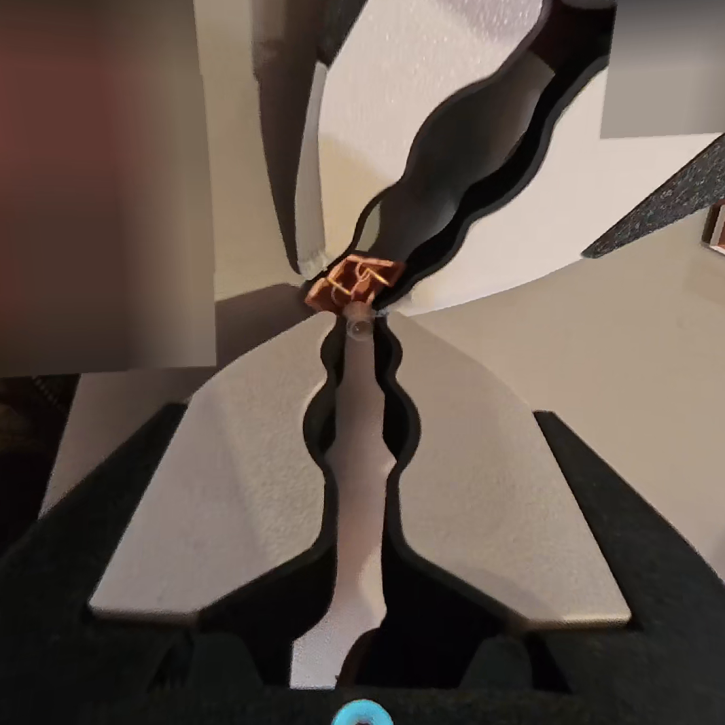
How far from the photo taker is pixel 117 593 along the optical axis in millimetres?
66

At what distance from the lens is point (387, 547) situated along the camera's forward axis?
0.077m

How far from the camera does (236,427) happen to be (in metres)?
0.091

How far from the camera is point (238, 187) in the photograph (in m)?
0.146

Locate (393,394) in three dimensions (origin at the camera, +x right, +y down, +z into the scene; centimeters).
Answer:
(0.6, 0.6, 10.1)

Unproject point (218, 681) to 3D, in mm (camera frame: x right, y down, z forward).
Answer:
(-15, 33, 57)

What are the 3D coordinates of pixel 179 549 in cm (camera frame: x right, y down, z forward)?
(-2.4, 2.4, 7.1)

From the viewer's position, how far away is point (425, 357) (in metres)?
0.110

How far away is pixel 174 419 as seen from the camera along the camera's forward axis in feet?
0.303

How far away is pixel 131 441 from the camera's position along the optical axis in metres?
0.087

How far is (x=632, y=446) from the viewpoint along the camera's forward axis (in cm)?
20.2

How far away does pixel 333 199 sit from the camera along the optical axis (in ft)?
0.402
